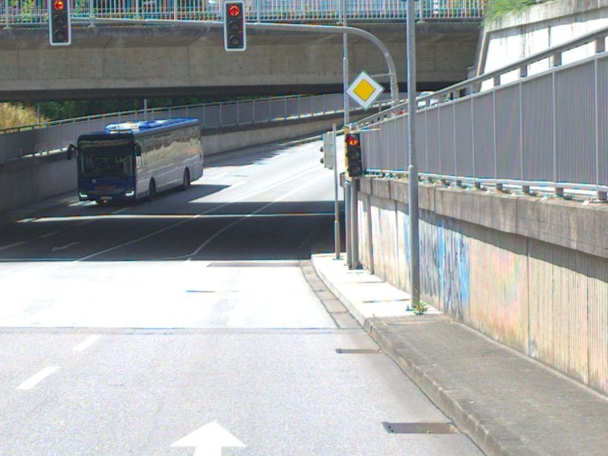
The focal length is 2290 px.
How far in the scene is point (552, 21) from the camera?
50.3 metres

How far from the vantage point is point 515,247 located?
2427cm

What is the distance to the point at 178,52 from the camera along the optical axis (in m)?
67.9

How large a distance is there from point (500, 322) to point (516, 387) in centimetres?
799

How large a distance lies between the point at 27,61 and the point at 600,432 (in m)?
54.0

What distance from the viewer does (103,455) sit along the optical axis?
1443cm

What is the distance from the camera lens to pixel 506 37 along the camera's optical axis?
195 ft

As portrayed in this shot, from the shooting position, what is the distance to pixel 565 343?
20.2m

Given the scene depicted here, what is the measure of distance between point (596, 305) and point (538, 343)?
3946mm

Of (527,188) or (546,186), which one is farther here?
(527,188)

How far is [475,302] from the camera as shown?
1161 inches

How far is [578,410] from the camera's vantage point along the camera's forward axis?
16.0m

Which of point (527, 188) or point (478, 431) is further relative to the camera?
point (527, 188)

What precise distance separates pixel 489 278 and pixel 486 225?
2.11 ft

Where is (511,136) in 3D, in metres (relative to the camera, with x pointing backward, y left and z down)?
(-25.31, -2.28, -1.00)

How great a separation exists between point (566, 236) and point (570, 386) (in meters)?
1.85

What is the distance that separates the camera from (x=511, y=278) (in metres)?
24.8

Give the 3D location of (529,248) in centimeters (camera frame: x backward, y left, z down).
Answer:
(-2293, -225, 20)

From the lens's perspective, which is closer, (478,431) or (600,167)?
(478,431)

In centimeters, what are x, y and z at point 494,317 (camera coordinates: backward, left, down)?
(-2682, -222, 104)

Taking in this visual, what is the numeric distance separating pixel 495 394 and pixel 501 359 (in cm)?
389

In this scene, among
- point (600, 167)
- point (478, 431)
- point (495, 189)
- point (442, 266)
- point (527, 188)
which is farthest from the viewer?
point (442, 266)

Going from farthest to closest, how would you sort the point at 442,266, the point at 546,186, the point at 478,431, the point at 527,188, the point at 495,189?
the point at 442,266, the point at 495,189, the point at 527,188, the point at 546,186, the point at 478,431
